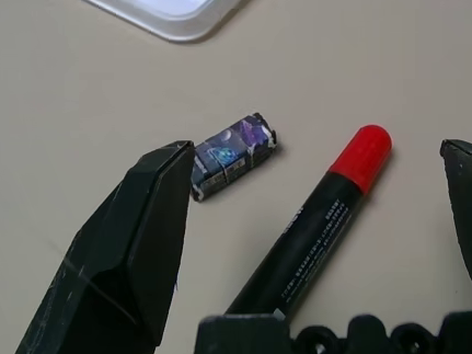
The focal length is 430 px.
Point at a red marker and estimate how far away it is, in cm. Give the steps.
Pixel: (313, 229)
Edge pixels: (297, 214), (335, 241)
Size in pixels = sqrt((335 - 297)^2 + (241 - 214)^2) = 47 px
Actual size: about 1.7 cm
Depth = focal length * actual size / size in pixels = 430 * 1.7 / 47 = 15.6 cm
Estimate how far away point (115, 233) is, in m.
0.081
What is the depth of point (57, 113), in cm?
19.2
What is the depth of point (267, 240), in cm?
16.5
